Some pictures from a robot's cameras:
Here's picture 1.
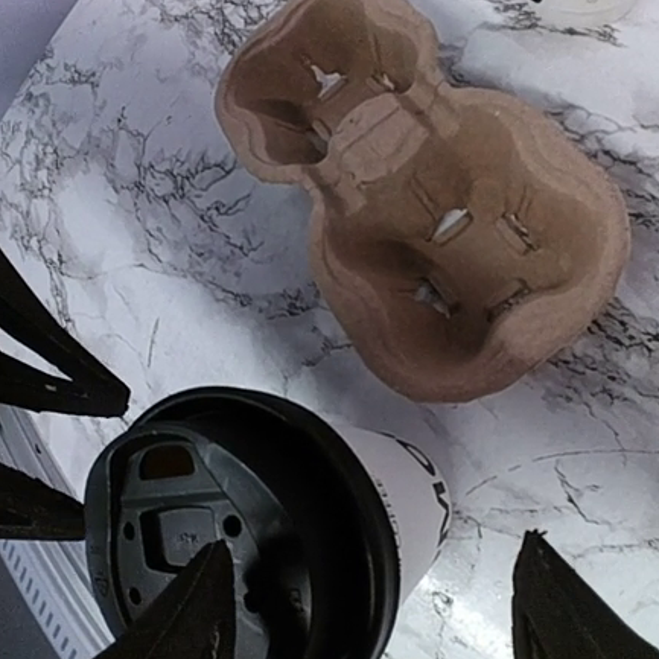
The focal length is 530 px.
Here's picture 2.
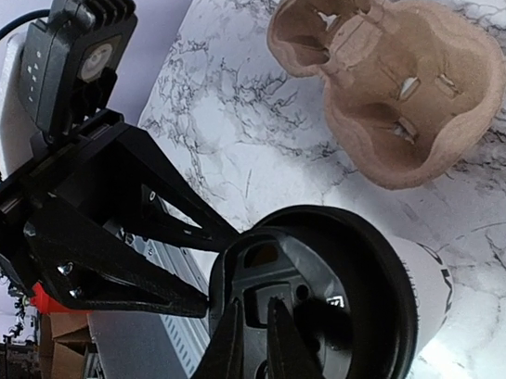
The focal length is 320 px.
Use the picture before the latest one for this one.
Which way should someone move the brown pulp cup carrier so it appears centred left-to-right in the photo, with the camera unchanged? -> left
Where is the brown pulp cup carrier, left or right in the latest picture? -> right
